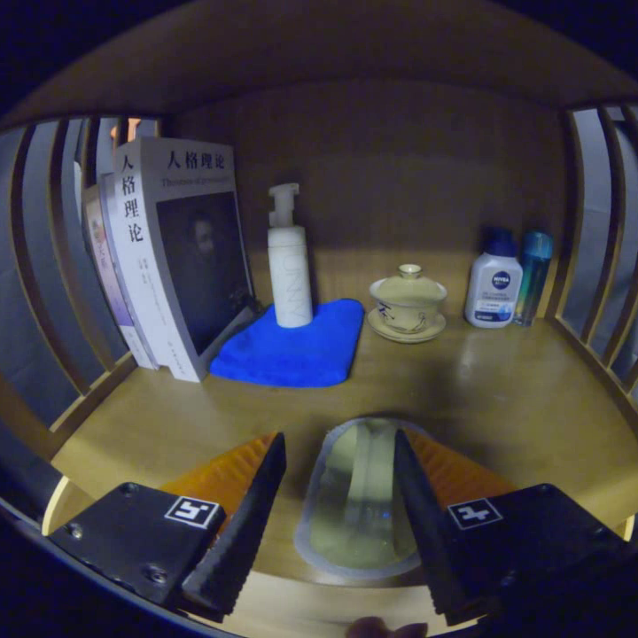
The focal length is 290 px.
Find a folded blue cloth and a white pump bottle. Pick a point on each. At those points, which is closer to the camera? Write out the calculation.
Folded blue cloth: at (293, 350), depth ~ 25.7 cm
White pump bottle: at (289, 261), depth ~ 28.9 cm
Comparison: 25.7 < 28.9
Closer to the camera: folded blue cloth
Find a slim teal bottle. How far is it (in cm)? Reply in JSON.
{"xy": [532, 275], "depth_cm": 27.8}
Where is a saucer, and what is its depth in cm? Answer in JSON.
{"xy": [399, 337], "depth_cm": 28.3}
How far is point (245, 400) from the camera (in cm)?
22.4
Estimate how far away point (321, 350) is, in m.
0.256
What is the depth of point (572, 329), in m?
0.267
